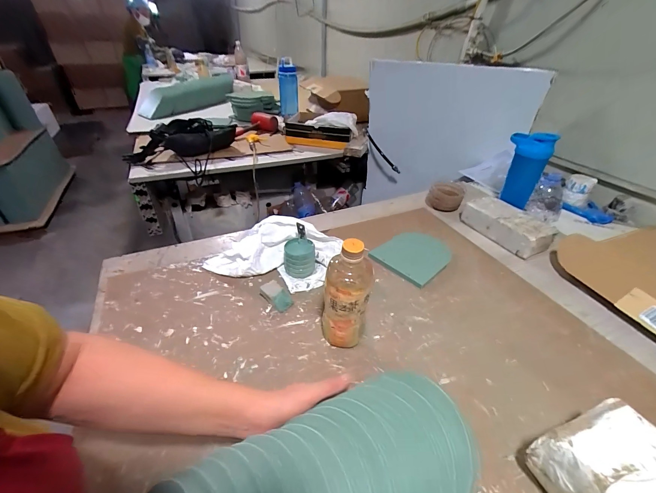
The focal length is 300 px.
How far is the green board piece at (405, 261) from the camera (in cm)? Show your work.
Edges: (368, 253), (450, 258)
Real span ≈ 19.6 cm
Apparent span = √((450 − 368)² + (258 − 253)²) = 82 px
Depth = focal length × real span ÷ apparent span = 300 × 19.6 ÷ 82 = 71.7 cm
